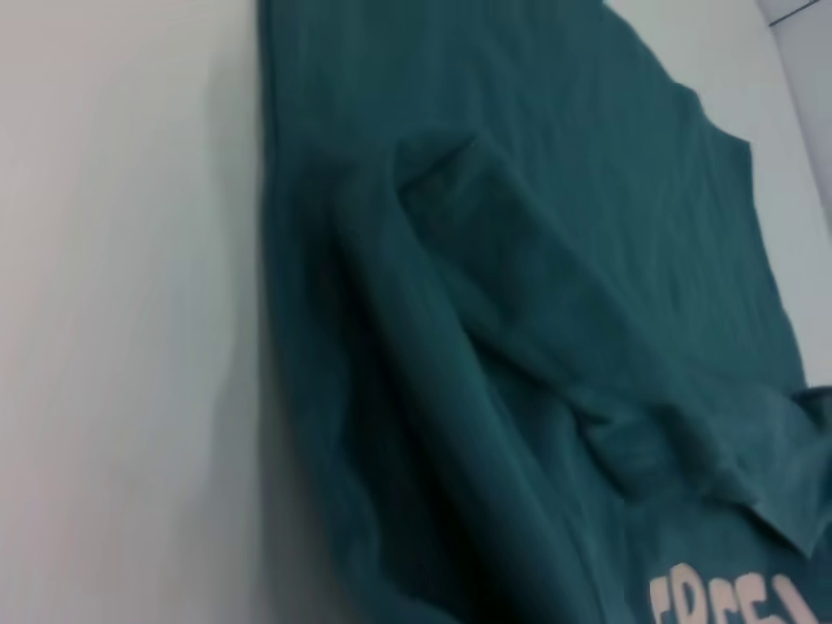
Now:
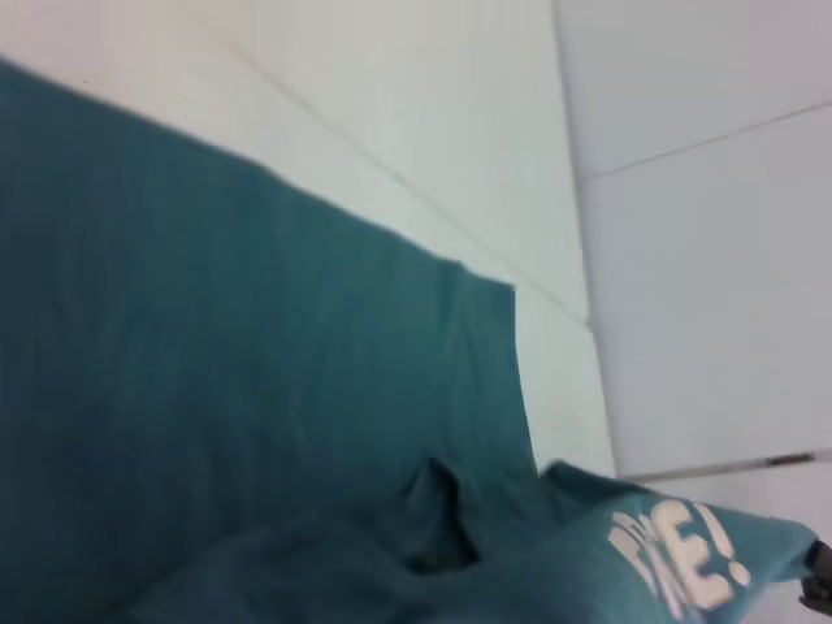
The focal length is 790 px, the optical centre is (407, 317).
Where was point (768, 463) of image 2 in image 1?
out of view
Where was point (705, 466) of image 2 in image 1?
out of view
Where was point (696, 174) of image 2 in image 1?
out of view
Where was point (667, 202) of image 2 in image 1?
out of view
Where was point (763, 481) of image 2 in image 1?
out of view
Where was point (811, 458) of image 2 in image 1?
out of view
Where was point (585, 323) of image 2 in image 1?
out of view
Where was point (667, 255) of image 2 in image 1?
out of view
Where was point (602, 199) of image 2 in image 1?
out of view
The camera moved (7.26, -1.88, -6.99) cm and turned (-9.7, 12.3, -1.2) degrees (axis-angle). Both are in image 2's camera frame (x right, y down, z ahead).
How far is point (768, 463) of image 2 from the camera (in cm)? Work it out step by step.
In image 1: out of view, so can't triangulate
Depth ≈ 82.6 cm
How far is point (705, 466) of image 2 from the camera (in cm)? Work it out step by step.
In image 1: out of view, so can't triangulate
Depth ≈ 86.3 cm
